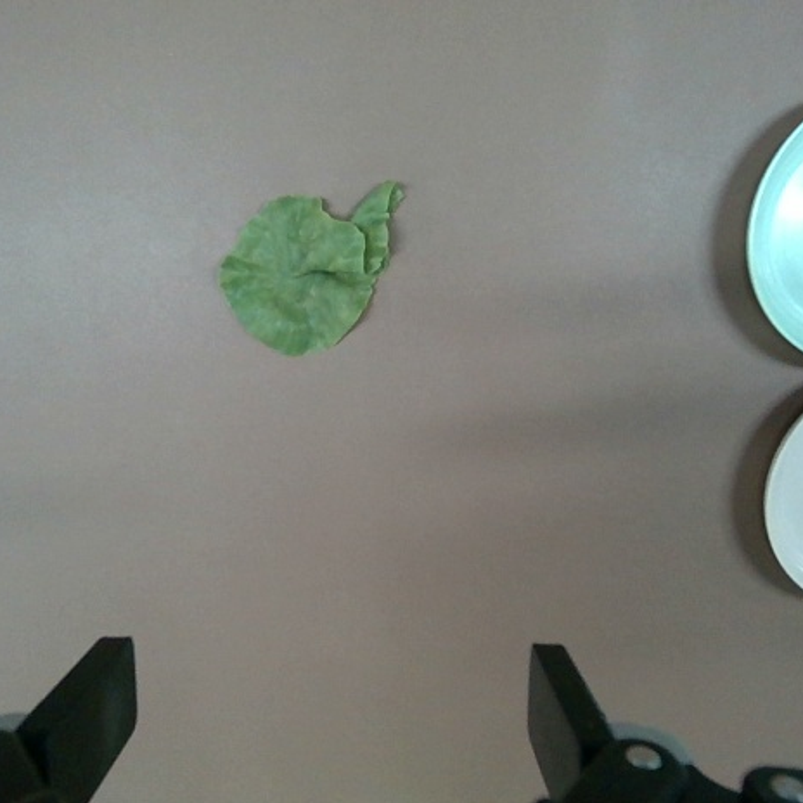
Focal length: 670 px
| in-plane offset from the gripper's centerline to the leaf at column 298, row 276 | Left 0.046 meters / up 0.140 meters |
| forward end effector travel left to the leaf at column 298, row 276 | 0.337 meters |
